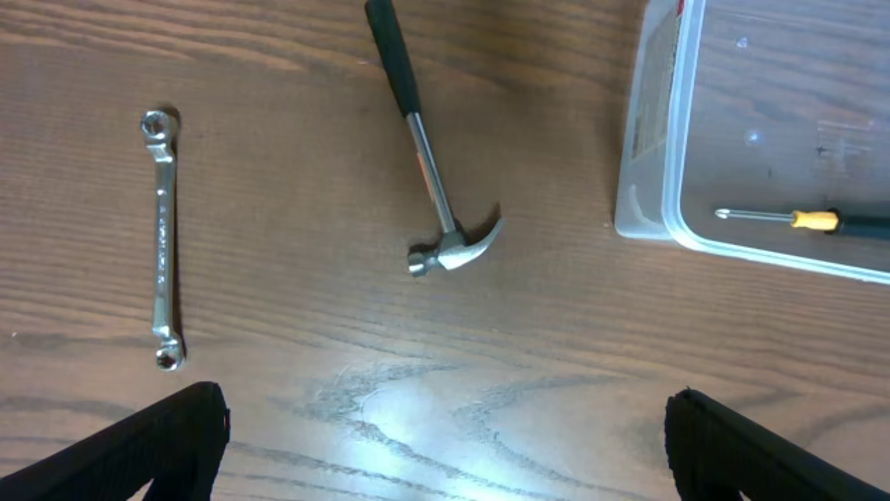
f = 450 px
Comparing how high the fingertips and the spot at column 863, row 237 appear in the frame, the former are lower.
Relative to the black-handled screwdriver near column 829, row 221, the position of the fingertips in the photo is lower.
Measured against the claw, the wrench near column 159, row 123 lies left.
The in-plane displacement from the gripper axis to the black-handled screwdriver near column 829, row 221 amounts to 24 centimeters right and 4 centimeters down.
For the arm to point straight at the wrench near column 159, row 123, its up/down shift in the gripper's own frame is 2 centimeters up.
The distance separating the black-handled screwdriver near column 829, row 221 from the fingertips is 31 centimeters.
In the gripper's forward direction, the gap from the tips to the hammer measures 18 centimeters.
